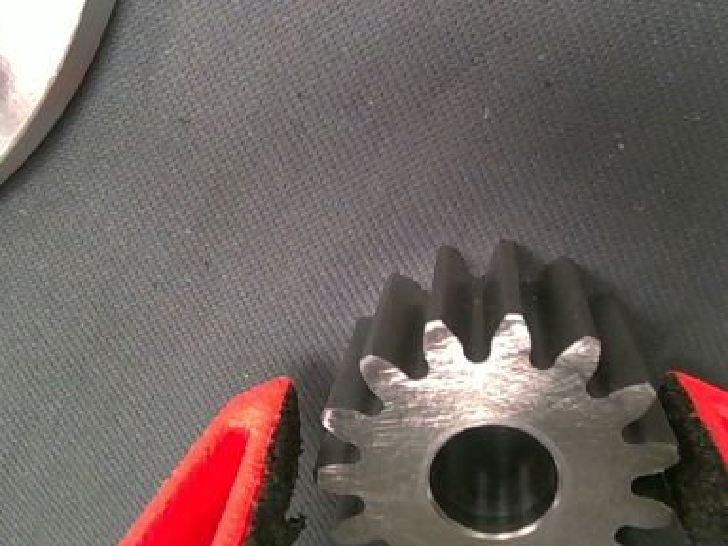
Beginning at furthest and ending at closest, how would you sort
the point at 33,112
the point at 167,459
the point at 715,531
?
the point at 167,459
the point at 33,112
the point at 715,531

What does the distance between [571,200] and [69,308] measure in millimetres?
76

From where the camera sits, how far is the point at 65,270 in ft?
0.365

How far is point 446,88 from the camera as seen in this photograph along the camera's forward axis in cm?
9.3

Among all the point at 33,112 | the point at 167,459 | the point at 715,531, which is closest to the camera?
the point at 715,531

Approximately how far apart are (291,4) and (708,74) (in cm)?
5.4

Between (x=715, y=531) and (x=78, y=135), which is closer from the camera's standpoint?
(x=715, y=531)

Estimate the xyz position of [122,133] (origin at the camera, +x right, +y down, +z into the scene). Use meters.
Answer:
(-0.033, -0.019, 0.102)

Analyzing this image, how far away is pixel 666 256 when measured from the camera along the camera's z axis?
0.097m

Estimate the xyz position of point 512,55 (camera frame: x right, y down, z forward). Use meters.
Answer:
(0.019, -0.028, 0.091)

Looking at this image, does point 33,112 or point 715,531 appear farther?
point 33,112

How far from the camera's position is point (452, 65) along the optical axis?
0.092 metres

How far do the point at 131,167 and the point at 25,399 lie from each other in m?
0.044

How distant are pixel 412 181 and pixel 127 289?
1.80 inches

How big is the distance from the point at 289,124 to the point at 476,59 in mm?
26

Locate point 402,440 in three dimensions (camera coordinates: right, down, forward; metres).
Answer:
(0.004, 0.019, 0.082)

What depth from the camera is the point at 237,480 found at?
77 millimetres

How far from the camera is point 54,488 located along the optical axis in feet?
0.415

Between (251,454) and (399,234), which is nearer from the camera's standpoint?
(251,454)

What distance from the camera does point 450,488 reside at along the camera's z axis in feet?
0.293

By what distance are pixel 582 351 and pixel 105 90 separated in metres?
0.071

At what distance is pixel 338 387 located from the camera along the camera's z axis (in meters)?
0.087

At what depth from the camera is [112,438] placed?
0.121m
